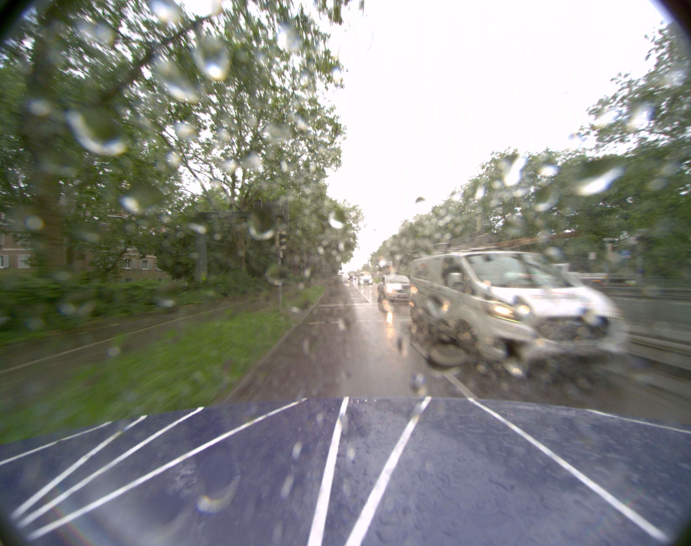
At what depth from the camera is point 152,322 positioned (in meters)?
7.61

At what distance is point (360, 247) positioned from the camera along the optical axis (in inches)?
1543

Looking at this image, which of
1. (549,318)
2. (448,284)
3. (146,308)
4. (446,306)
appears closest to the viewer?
(549,318)

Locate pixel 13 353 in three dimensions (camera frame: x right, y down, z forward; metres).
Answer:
(-6.52, 1.51, 4.75)

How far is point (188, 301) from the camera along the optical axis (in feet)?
37.3

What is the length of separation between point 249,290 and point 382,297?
900cm

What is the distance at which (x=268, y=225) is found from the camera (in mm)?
13099

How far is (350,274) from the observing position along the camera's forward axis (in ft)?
206

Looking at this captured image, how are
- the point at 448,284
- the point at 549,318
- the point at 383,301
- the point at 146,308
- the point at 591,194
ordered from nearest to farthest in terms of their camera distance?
the point at 549,318
the point at 448,284
the point at 146,308
the point at 383,301
the point at 591,194

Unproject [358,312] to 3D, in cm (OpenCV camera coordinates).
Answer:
(51, 154, 1016)

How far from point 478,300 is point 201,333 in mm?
5323

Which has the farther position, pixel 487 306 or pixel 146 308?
pixel 146 308

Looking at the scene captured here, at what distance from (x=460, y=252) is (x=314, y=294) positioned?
11.7 m

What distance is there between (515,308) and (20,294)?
9363 mm

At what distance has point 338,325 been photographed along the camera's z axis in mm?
7697

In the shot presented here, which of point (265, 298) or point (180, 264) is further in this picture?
point (180, 264)

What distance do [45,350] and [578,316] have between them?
947cm

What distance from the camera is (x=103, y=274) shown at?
24517 millimetres

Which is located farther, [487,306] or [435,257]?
[435,257]

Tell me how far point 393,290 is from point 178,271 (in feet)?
91.3

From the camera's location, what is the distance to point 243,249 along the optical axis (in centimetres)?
1776

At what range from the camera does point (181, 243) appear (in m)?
28.9

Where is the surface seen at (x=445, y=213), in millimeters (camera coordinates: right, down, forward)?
(20796, -13195, 51291)
